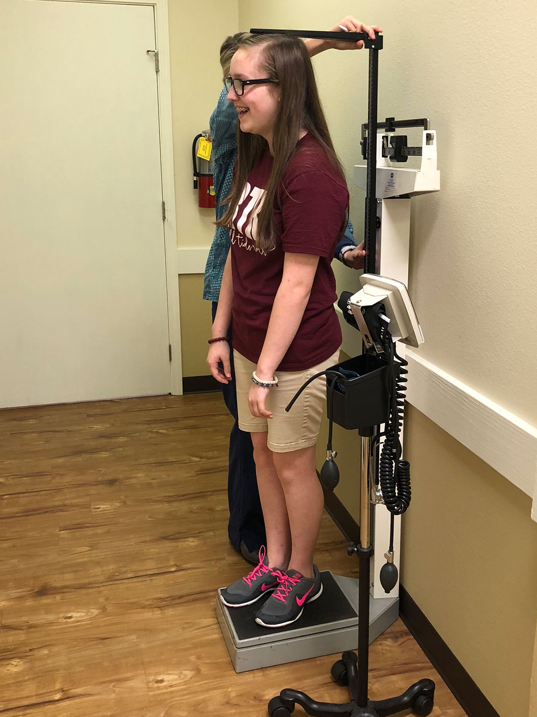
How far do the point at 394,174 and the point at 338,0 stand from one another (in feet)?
3.07

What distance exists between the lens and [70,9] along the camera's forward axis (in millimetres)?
3596

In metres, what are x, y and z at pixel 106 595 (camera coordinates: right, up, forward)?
(-0.51, -0.74, 2.26)

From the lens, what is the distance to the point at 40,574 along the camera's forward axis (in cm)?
238

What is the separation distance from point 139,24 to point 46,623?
2919 mm

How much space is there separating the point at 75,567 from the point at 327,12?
80.1 inches

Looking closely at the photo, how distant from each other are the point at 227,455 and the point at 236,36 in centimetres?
199

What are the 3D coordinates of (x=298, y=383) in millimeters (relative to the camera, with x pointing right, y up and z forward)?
(74, -63, 1797)

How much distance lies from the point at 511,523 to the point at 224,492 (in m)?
1.61

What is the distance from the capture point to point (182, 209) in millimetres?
3978

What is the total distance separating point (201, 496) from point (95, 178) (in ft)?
6.03

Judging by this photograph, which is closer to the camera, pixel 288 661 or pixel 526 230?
pixel 526 230

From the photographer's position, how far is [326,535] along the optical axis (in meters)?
2.59

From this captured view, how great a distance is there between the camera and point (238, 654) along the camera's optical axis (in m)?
1.87

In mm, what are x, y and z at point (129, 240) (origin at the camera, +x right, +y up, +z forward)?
(-746, 631, 3904)

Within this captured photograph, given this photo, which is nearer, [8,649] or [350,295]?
[350,295]

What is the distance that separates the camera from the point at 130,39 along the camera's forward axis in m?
3.70

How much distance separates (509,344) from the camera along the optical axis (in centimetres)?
147

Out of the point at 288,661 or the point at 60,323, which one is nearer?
the point at 288,661

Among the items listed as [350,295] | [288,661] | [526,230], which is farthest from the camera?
[288,661]

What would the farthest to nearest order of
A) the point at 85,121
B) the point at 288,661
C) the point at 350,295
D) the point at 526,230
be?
the point at 85,121, the point at 288,661, the point at 350,295, the point at 526,230

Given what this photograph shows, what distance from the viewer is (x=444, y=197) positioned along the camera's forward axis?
1.71 metres

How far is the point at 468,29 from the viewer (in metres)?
1.54
